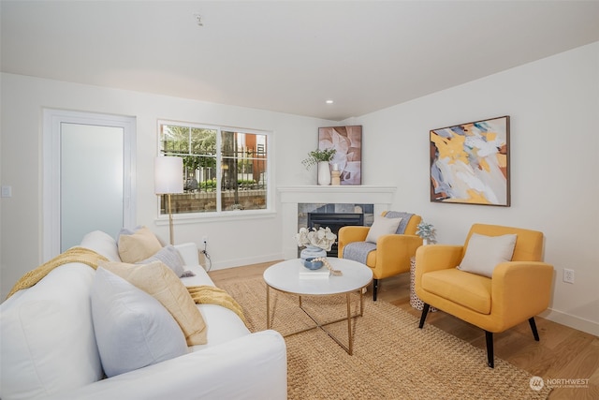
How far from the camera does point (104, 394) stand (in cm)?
81

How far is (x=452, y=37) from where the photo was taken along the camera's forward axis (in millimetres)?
2207

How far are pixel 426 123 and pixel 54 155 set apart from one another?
4432 mm

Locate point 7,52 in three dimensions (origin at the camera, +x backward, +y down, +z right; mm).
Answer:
(-2439, -1276, -2531)

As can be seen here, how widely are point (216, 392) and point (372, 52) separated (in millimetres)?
2598

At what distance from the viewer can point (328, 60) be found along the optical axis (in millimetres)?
2582

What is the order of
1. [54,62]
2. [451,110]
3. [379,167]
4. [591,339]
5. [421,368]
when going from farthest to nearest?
[379,167], [451,110], [54,62], [591,339], [421,368]

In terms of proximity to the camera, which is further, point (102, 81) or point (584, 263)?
point (102, 81)

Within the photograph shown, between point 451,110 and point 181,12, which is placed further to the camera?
point 451,110

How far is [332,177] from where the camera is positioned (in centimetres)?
446

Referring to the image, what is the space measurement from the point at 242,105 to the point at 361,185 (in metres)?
2.07

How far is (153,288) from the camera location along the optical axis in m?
1.23

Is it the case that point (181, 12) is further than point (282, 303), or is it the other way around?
point (282, 303)

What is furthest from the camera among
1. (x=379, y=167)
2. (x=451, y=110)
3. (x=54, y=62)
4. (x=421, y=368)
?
(x=379, y=167)

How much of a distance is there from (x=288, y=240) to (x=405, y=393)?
9.77 ft

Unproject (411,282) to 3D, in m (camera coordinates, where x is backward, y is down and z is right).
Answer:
(-2.83, 0.83, 1.13)

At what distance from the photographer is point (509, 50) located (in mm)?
2395

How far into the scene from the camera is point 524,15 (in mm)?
1917

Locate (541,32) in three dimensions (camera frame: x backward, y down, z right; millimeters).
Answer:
(-2125, -1267, 1830)

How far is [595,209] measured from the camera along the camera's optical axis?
2266mm

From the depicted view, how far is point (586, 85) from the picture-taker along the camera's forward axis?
7.53 ft

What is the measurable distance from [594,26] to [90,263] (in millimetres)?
3633

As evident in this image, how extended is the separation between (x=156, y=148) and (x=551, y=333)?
14.6 feet
